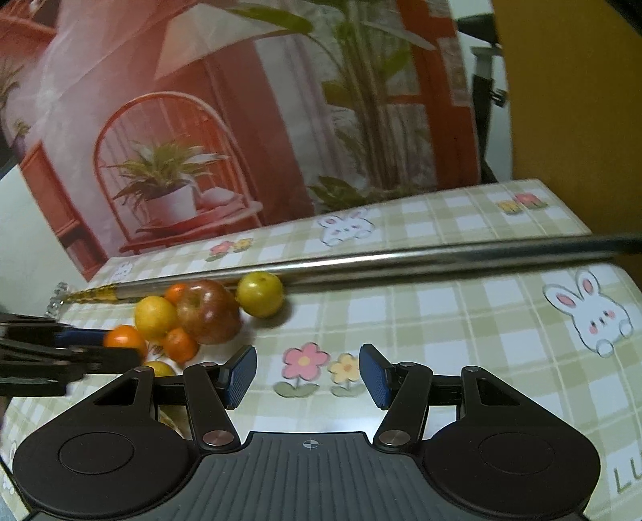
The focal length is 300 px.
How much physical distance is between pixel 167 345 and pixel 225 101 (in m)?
0.487

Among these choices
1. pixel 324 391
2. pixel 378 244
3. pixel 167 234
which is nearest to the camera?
pixel 324 391

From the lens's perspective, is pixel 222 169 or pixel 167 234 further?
pixel 167 234

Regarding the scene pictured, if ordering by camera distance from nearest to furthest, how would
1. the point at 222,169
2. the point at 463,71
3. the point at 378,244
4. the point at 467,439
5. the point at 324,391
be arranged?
the point at 467,439
the point at 324,391
the point at 378,244
the point at 463,71
the point at 222,169

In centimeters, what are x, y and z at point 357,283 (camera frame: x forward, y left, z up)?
(30.5, -5.1, -0.4)

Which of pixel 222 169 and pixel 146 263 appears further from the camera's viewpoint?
pixel 222 169

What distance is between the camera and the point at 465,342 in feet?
0.696

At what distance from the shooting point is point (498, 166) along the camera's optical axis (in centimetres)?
74.5

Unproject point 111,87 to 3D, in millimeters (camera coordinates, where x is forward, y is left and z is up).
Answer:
(467, 451, 441)

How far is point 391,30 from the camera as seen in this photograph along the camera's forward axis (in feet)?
1.287

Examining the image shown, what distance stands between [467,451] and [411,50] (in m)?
0.613

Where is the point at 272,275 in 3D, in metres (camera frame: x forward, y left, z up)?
(0.300, 0.036, 0.005)

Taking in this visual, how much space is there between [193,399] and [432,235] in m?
0.322

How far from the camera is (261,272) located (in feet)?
0.986

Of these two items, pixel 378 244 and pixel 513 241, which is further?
pixel 378 244

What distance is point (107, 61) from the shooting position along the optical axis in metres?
0.421

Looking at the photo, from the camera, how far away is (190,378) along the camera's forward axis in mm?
87

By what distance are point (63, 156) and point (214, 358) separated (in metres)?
0.769

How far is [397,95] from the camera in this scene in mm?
477

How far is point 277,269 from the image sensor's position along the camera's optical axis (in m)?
0.320

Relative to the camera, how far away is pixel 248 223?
702mm

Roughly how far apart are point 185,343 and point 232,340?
0.048 meters

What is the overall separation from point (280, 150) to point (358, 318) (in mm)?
449
